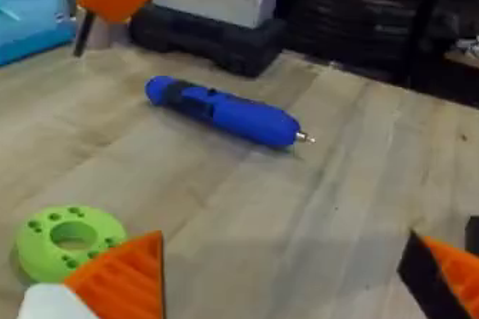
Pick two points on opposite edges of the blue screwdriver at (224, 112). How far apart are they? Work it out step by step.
Real span ≈ 4.9 cm
Opposite edges: (219, 130), (230, 93)
Span in pixels = √((230 - 219)² + (130 - 93)²) = 39 px
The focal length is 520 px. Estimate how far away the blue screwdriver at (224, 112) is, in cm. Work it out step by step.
Depth = focal length · real span / span in pixels = 520 · 4.9 / 39 = 65.3 cm
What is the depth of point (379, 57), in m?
1.73
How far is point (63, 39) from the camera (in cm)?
84.2
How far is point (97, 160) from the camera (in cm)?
56.2
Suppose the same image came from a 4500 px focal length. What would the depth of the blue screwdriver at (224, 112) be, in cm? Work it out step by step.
Depth = focal length · real span / span in pixels = 4500 · 4.9 / 39 = 565.4 cm
